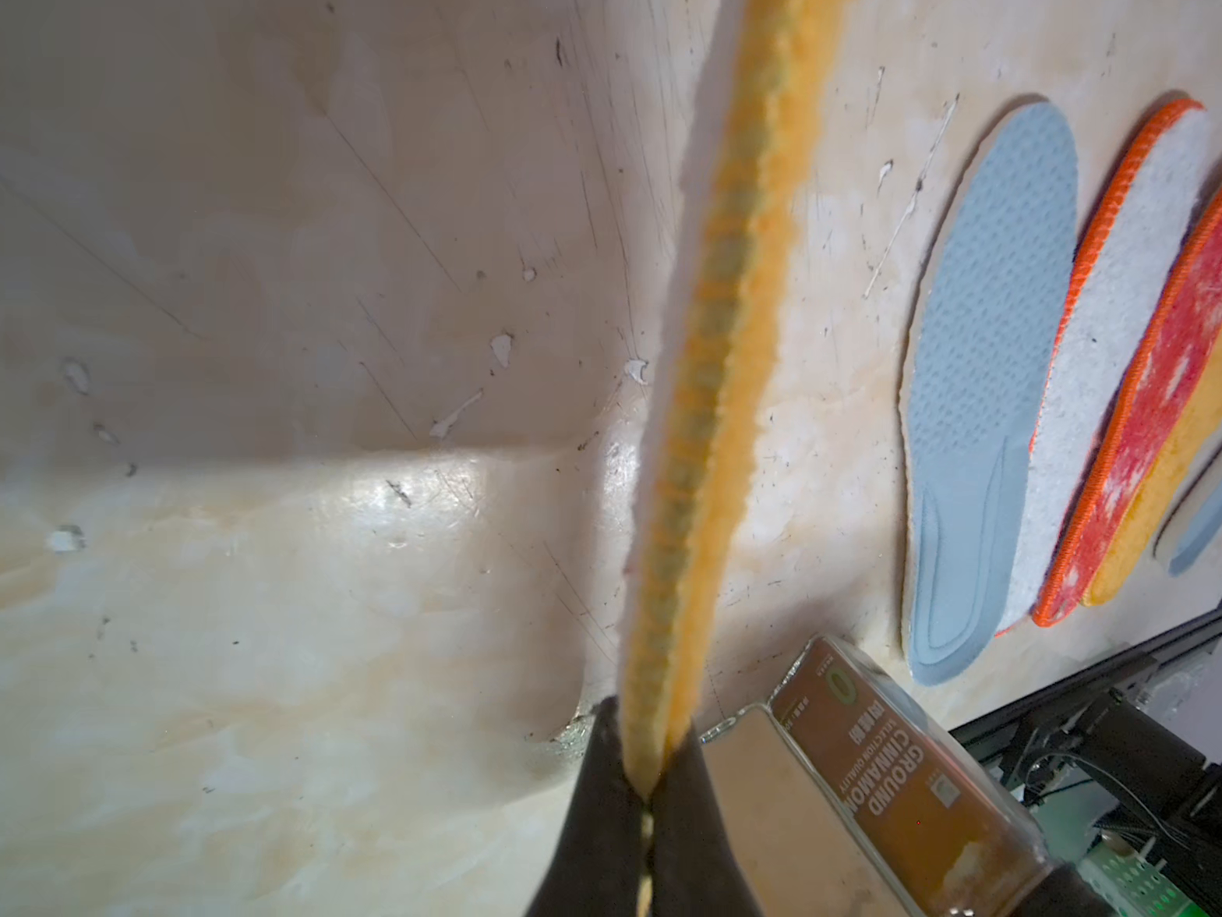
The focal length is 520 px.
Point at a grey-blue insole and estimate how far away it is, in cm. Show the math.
Position in the image: (995, 305)
Endpoints: (915, 679), (1030, 105)
Span in pixels = √((1030 - 915)² + (679 - 105)²) = 585 px
Real span ≈ 23.3 cm
Distance = focal length × real span / span in pixels = 520 × 23.3 / 585 = 20.7 cm
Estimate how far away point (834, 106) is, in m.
0.136
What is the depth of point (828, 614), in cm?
22.3
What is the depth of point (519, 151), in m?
0.108
